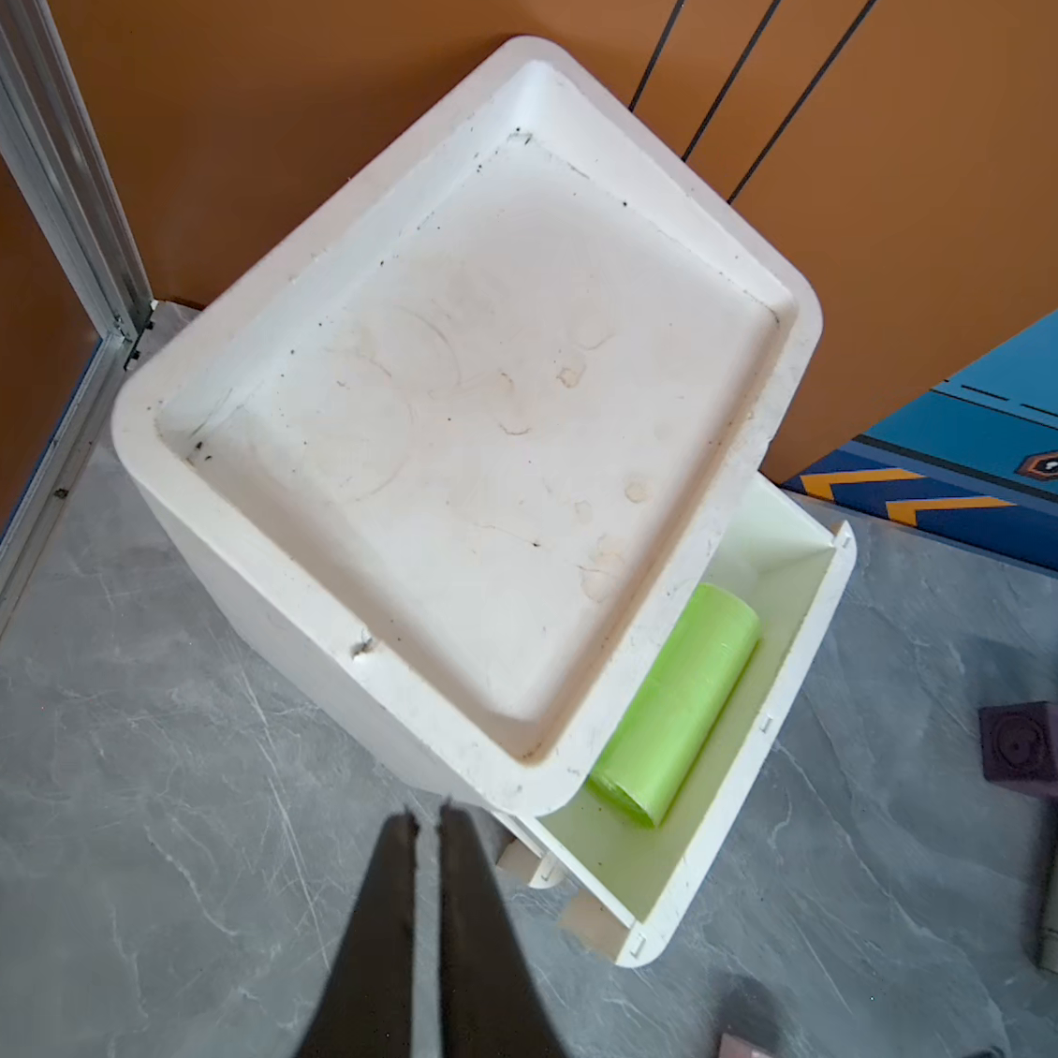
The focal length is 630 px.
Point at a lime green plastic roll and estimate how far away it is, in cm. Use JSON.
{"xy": [648, 758], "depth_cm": 34.2}
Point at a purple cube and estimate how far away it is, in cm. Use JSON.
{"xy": [1047, 746], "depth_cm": 46.8}
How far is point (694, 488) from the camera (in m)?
0.269
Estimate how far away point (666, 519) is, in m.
0.261
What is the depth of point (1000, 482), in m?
0.521
